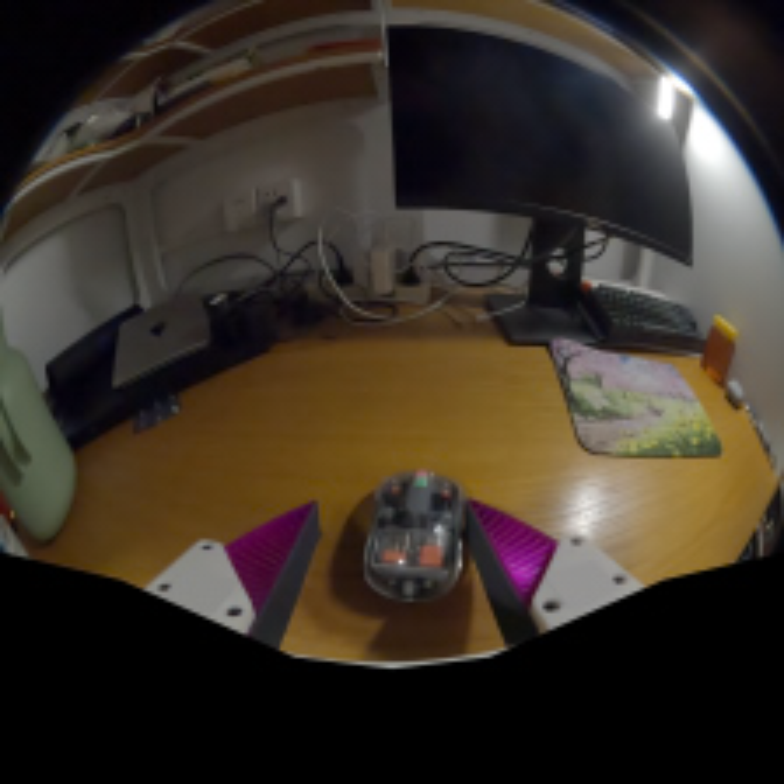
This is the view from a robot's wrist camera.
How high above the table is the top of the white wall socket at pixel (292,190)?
about 0.251 meters
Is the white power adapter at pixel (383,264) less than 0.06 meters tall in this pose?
no
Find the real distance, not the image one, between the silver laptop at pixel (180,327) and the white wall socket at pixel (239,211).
about 0.305 meters
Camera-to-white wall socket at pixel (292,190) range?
about 0.494 meters
